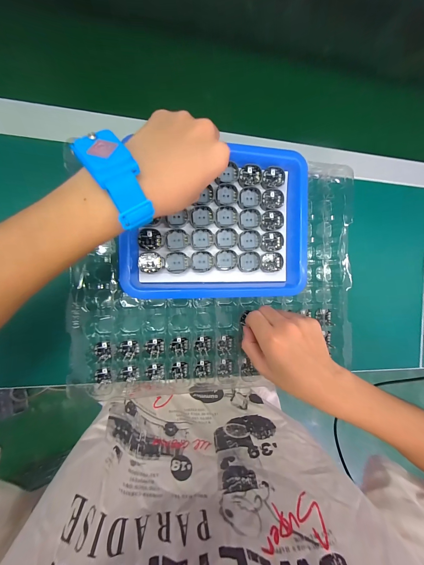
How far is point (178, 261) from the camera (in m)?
0.251
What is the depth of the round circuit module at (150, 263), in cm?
24.7
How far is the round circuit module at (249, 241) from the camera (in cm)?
26.6
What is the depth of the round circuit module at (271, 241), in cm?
26.9
